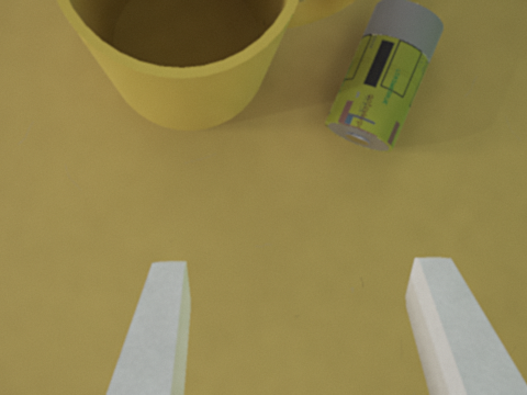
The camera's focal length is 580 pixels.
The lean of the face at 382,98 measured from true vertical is 90 deg.
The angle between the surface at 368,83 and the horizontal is 29 deg.
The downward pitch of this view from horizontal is 84 deg.
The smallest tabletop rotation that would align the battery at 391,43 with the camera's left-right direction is 66 deg.
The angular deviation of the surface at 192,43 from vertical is 90 deg.
